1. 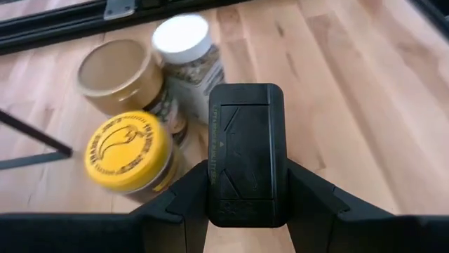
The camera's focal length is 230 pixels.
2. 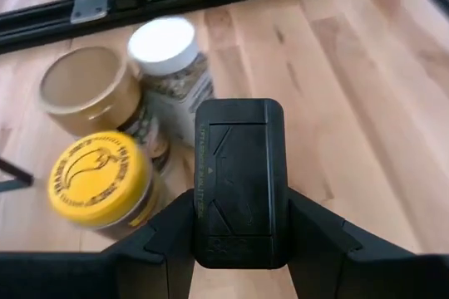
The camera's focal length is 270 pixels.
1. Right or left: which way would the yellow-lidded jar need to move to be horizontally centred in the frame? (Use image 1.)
right
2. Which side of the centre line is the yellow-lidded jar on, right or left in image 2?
left
